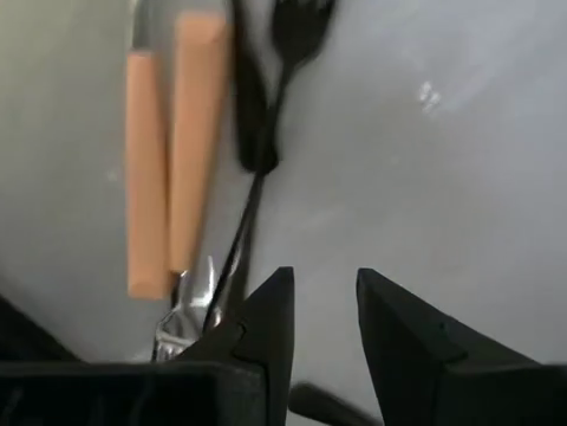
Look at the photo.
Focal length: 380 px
The distance from the camera to the black fork near (298, 31) is 6.1 in.
In this image, the point at (491, 208) is behind the point at (392, 404) by roughly 3.6 in.
Between the black fork near (298, 31) and the point at (52, 247), the distance is 6.3 in.
Seen from the camera, of the point at (516, 204) and the point at (279, 334) the further one is the point at (516, 204).
The range from the camera to the point at (380, 233) is 7.1 in.
Of the two, the point at (269, 59) and the point at (52, 247), the one nearest the camera is the point at (269, 59).
